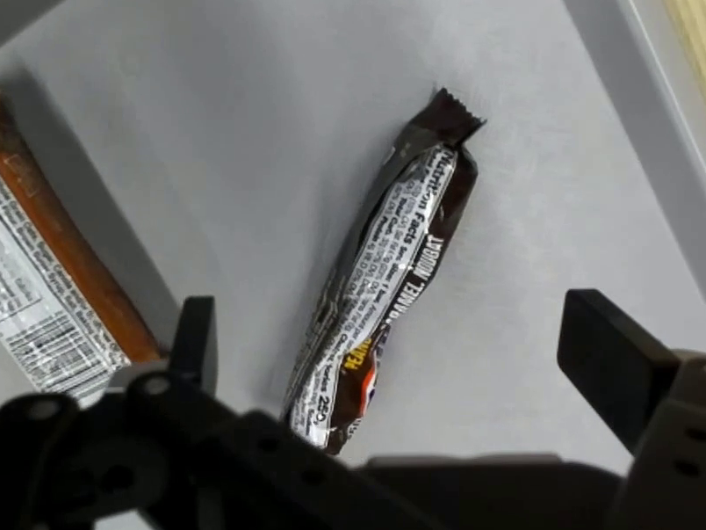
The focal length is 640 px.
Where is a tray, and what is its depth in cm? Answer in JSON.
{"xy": [244, 156], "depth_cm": 22.3}
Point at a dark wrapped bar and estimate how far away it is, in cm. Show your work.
Location: (377, 279)
Edges: (341, 248), (425, 289)
Apparent size = sqrt((425 - 341)**2 + (289 - 248)**2) = 93 px
Physical size ~ 3.1 cm
Depth = focal length * physical size / apparent size = 640 * 3.1 / 93 = 21.3 cm
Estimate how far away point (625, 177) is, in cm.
22.5
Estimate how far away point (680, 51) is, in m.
0.20
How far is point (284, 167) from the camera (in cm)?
22.4
